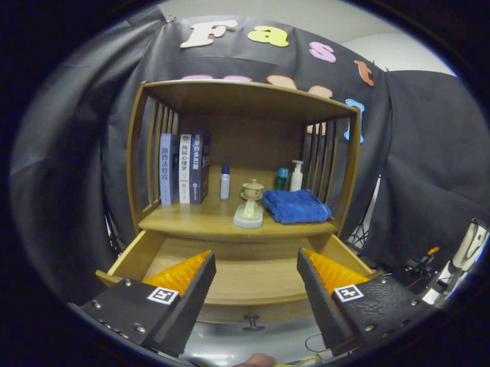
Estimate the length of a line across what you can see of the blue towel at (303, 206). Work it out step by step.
Real size ≈ 18.9 cm
Edges: (266, 207), (328, 206)
Size in the image = √((328 − 266)² + (207 − 206)²) = 62 px
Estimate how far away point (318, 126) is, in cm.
58.8
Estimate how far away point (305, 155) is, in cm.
70.9
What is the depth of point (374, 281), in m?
0.066
